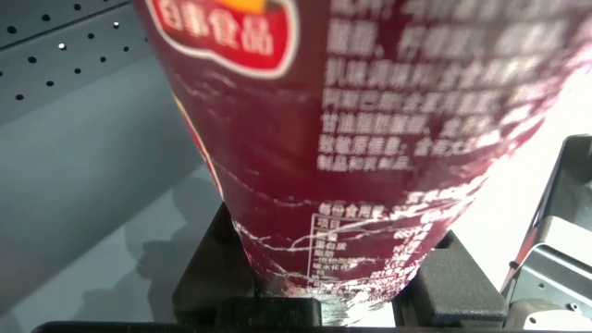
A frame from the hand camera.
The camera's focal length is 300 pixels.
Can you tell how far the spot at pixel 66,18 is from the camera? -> ~24.6 cm
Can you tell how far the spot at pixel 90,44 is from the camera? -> ~26.7 cm
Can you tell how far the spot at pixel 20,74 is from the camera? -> ~24.0 cm
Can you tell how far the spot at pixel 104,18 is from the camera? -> ~26.8 cm
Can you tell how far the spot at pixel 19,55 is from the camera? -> ~23.5 cm
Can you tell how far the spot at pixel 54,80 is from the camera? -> ~25.9 cm
